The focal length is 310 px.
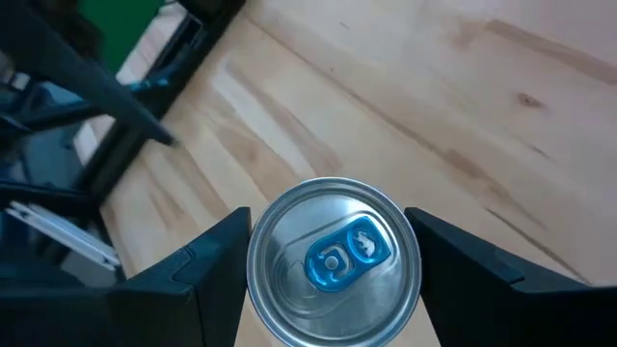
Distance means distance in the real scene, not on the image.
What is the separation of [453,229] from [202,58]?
0.454m

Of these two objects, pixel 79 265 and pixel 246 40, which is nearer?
pixel 246 40

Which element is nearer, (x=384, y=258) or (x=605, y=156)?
(x=384, y=258)

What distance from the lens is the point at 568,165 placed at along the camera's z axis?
0.220 meters

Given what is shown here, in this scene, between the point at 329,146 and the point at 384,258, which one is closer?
the point at 384,258

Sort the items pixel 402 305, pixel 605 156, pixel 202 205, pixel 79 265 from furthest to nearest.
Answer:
pixel 79 265 > pixel 202 205 > pixel 605 156 > pixel 402 305

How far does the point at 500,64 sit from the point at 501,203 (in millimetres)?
116

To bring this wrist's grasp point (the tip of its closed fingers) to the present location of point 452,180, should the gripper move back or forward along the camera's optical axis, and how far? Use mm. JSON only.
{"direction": "forward", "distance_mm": 146}

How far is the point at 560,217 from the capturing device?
21.6 centimetres

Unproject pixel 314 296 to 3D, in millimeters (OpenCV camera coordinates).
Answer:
(2, 36, 91)

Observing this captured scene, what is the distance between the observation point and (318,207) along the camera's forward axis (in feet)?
0.314

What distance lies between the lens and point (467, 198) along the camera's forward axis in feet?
0.812

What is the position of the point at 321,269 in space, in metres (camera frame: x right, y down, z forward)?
(0.004, 0.028, 0.091)

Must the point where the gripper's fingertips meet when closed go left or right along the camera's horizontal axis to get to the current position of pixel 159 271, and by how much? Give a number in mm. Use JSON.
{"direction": "left", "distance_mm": 41}

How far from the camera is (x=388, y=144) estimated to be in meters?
0.289

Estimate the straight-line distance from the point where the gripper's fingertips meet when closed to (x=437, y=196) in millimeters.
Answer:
178

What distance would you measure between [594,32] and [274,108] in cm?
28.7

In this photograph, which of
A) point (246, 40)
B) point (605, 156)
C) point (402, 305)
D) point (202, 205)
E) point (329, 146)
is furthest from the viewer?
point (246, 40)

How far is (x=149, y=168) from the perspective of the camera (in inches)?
18.24

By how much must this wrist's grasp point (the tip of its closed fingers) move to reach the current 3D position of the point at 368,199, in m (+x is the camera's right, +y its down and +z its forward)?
(0.008, -0.011, -0.015)

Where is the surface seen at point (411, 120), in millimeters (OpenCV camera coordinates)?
(95, -47, 284)

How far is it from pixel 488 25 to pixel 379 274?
0.275 meters

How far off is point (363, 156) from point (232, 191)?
163 mm

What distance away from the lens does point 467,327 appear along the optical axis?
7.3 centimetres

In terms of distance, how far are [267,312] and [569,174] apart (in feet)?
0.781

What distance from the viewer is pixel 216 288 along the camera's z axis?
71 millimetres

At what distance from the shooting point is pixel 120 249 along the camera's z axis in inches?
17.92
